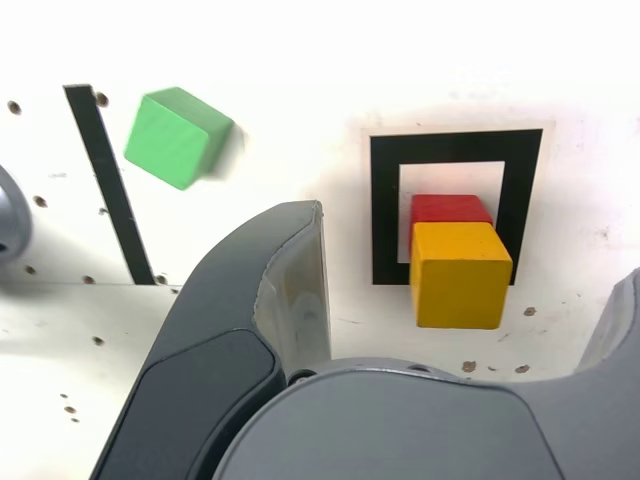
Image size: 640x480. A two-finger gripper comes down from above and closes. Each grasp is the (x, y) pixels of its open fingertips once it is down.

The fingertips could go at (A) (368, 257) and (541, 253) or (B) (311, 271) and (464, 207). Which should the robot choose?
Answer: A

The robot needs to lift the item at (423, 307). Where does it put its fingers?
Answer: [[375, 264], [531, 260]]

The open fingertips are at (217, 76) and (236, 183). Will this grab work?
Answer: No

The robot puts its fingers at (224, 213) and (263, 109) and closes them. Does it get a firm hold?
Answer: No

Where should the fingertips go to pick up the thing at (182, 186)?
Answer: [[175, 196], [206, 60]]

